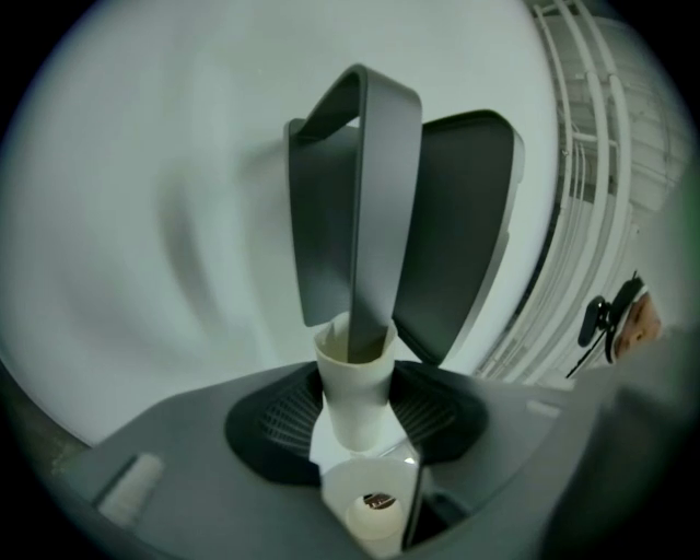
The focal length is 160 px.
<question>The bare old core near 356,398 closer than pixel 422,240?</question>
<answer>yes</answer>
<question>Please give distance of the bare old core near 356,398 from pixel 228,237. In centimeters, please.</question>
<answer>11.9 centimeters</answer>
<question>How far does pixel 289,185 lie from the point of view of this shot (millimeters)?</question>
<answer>87 millimeters</answer>
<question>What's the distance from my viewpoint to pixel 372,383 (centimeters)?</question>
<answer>7.2 centimeters</answer>
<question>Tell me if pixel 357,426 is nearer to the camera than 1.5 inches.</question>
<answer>no</answer>
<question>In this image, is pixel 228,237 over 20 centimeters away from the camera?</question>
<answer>no</answer>
